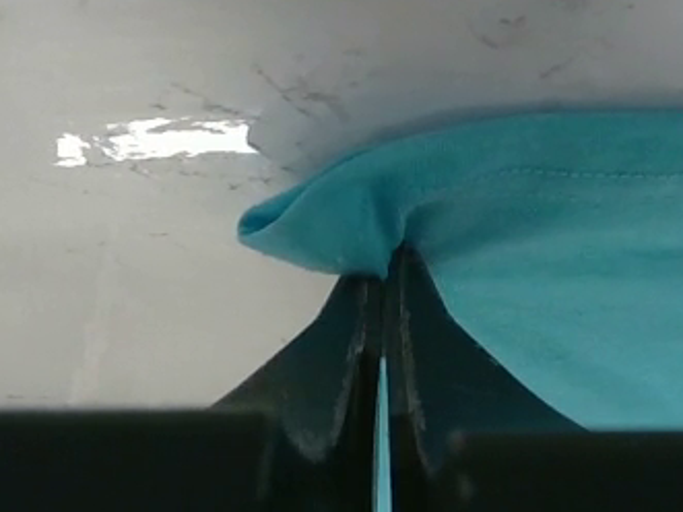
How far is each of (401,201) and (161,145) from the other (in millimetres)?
40

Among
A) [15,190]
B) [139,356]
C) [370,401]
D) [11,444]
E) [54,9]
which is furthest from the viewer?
[139,356]

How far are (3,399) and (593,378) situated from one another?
13.0 centimetres

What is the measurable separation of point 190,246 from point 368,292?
38mm

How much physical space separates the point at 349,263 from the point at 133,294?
0.142ft

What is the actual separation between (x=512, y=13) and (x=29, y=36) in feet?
0.222

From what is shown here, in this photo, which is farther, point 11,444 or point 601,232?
point 601,232

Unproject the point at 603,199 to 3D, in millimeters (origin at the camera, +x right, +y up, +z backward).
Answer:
(45, 10, -136)

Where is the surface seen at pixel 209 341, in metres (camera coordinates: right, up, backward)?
(-0.026, -0.017, -0.168)

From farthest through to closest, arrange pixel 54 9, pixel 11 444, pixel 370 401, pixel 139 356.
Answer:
pixel 139 356 → pixel 54 9 → pixel 370 401 → pixel 11 444

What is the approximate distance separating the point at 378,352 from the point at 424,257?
47 mm

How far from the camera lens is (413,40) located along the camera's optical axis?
114 millimetres

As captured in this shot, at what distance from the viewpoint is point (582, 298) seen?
159 mm

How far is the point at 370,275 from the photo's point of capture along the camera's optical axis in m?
0.133

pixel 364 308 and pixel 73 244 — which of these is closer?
pixel 364 308

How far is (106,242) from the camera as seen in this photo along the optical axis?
0.145 m

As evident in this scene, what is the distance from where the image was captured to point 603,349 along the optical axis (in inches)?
6.85

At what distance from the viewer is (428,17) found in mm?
111

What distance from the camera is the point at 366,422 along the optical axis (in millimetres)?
78

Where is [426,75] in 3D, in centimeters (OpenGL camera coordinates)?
(1.3, 2.7, -11.8)

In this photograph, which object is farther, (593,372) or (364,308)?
(593,372)

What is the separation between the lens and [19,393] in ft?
0.591

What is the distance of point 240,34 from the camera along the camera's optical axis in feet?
0.369
